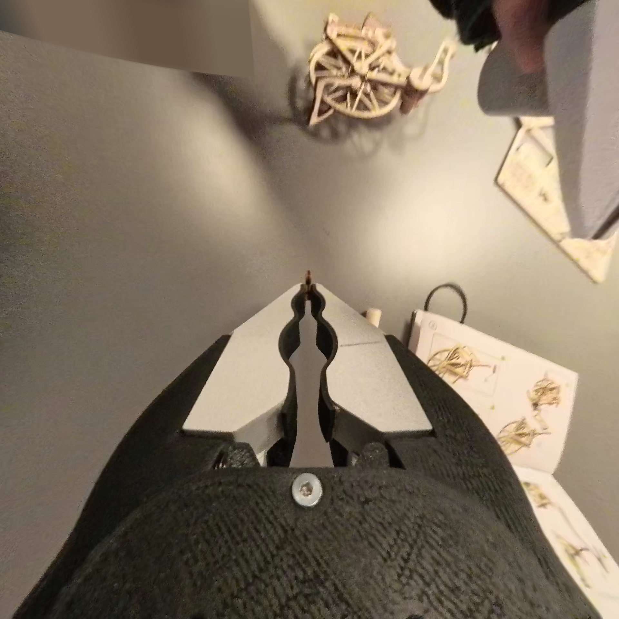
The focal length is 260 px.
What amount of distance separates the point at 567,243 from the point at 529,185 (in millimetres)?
72

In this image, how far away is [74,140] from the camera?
14.0 cm

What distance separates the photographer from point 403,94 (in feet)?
0.64

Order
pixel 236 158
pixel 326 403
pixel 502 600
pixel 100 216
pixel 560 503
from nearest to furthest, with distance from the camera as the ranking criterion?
pixel 502 600
pixel 326 403
pixel 100 216
pixel 236 158
pixel 560 503

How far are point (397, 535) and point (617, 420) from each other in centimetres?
36.7

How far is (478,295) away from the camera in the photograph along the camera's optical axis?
0.22 m

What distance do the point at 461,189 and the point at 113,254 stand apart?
0.868 feet

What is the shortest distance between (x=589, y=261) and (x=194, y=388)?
38.5cm

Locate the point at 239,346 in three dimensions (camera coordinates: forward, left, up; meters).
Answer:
(0.091, 0.025, -0.013)

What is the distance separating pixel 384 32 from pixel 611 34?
20.6 centimetres

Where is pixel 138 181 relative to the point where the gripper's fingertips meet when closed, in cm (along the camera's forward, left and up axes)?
(-0.6, 9.7, 5.9)

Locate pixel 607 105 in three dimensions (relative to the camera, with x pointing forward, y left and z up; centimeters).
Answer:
(6.7, -7.7, 5.3)

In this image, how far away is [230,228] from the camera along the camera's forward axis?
161mm

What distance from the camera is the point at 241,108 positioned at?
17.2 centimetres

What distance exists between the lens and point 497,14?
8.4 cm

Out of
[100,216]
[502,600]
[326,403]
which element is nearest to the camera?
[502,600]

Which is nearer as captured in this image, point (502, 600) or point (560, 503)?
point (502, 600)

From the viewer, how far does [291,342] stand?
0.10 meters

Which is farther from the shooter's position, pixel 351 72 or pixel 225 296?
pixel 351 72

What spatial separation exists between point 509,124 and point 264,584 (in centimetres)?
37.5

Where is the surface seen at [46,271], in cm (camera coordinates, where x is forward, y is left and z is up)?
(12.9, 13.1, 1.9)

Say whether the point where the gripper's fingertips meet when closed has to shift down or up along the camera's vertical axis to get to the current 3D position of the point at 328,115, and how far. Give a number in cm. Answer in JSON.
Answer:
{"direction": "up", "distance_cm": 12.9}

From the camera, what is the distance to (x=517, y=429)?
0.20m

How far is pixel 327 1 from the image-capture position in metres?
0.20

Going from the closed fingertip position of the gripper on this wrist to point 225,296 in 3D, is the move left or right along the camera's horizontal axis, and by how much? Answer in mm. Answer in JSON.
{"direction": "left", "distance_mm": 50}

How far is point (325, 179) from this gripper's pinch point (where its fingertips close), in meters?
0.09

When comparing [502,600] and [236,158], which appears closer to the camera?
[502,600]
